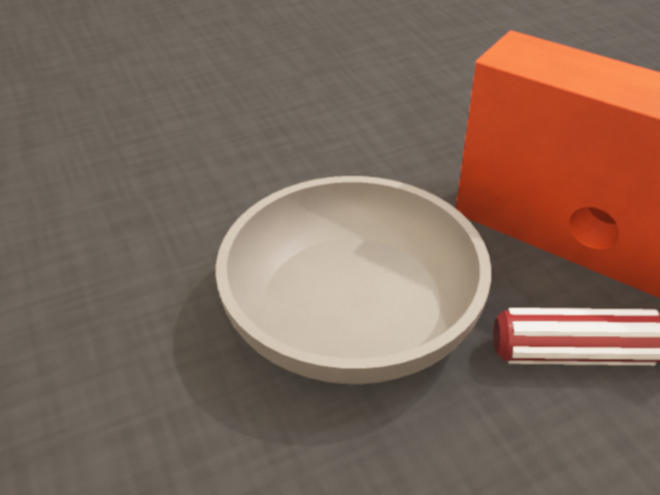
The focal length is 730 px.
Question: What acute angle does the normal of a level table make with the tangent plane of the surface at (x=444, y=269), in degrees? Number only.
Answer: 49

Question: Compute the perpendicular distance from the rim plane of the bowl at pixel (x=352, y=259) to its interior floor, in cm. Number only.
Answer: 2.5

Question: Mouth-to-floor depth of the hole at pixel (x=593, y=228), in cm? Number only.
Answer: 2.2

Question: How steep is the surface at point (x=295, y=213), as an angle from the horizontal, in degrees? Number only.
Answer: 65

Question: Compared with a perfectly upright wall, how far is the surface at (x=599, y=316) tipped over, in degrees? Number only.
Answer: 83

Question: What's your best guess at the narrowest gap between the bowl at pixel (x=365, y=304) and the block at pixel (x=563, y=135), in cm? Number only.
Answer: 2.7

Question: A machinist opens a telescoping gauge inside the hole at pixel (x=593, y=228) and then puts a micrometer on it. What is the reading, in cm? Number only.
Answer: 2.3

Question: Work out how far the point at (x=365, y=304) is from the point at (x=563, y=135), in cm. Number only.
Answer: 11.6

